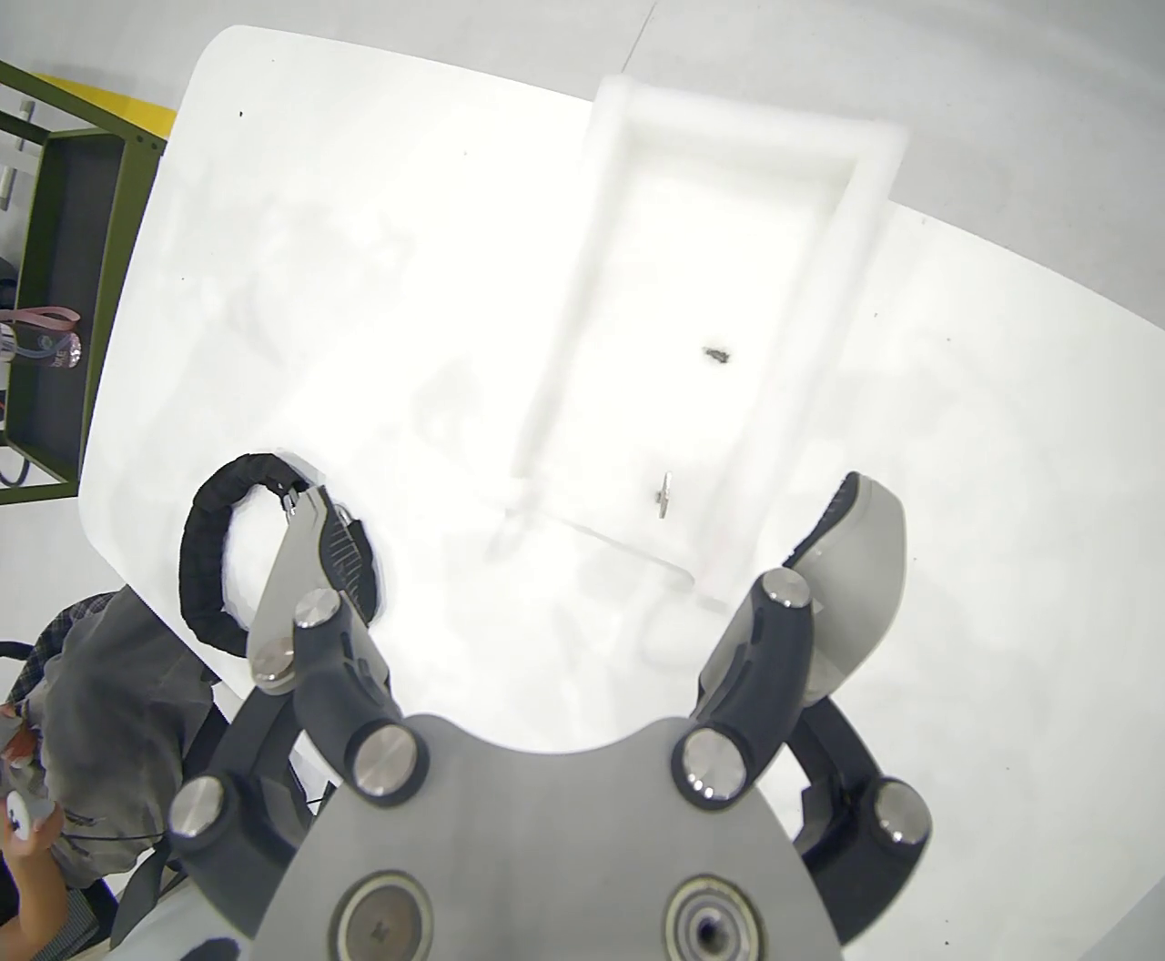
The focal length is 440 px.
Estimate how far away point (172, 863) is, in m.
0.599
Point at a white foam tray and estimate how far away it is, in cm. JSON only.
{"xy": [730, 221], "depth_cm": 24.3}
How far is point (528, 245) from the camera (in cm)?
30.0
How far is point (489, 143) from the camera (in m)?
0.304
